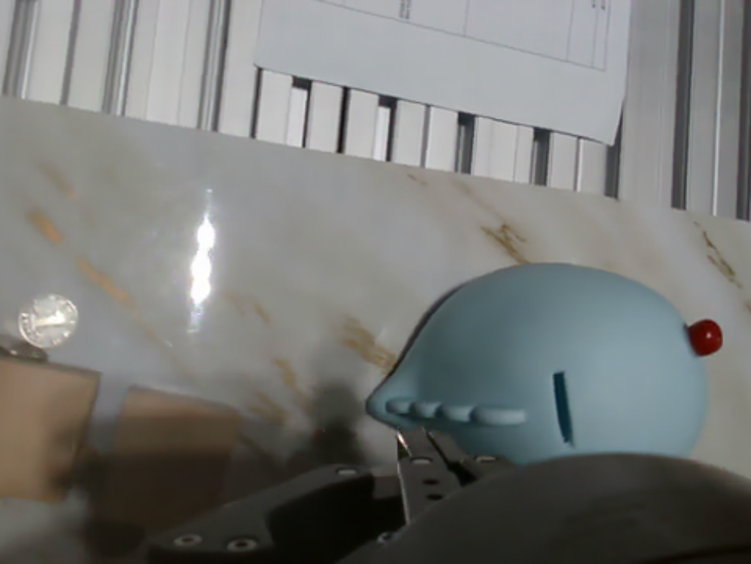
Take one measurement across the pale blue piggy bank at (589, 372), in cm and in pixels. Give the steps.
True size ≈ 12.6 cm
Edges: (415, 336), (706, 397)
Size in the image = √((706 − 415)² + (397 − 336)²) = 297 px
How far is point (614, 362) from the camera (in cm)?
27.0
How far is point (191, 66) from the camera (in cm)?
35.1
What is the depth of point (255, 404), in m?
0.345
